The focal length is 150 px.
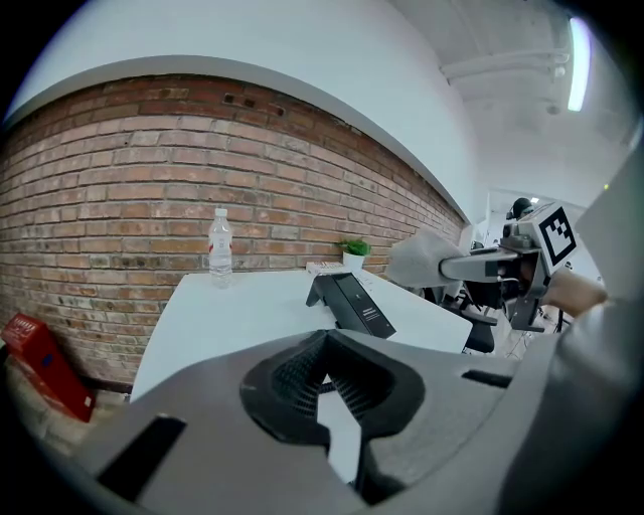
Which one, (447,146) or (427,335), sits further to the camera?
(447,146)

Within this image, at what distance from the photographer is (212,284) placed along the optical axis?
40.2 centimetres

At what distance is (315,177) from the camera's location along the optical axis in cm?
58.8

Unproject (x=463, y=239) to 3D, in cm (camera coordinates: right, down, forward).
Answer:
(248.4, -30.1, 213.3)

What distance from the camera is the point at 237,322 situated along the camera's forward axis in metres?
0.288

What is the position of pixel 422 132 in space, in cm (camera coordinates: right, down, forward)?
(58.5, -74.0, 65.5)

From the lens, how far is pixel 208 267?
468 millimetres

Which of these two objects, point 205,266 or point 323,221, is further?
point 323,221

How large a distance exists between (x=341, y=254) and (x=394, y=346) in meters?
0.702

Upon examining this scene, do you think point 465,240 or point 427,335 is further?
point 465,240

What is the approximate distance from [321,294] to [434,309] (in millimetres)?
434

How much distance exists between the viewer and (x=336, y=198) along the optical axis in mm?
669

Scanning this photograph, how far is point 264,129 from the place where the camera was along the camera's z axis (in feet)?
1.416

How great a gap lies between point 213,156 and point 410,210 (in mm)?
1179

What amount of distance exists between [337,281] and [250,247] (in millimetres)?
362

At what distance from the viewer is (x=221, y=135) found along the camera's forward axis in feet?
1.213

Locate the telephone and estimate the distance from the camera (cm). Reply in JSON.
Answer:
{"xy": [352, 303], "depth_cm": 32.5}

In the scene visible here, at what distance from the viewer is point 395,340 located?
0.303 metres
